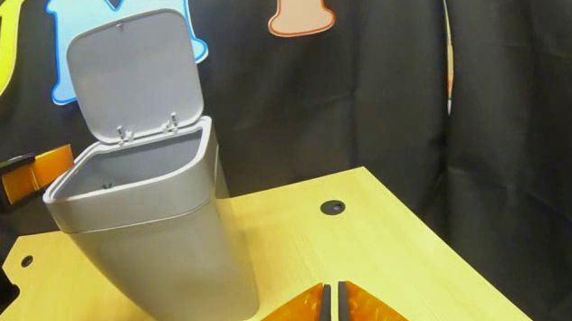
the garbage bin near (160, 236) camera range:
26.9 centimetres
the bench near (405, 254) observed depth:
43.5 centimetres
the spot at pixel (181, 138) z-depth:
40.8 centimetres
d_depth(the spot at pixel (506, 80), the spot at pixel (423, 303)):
7.8 centimetres
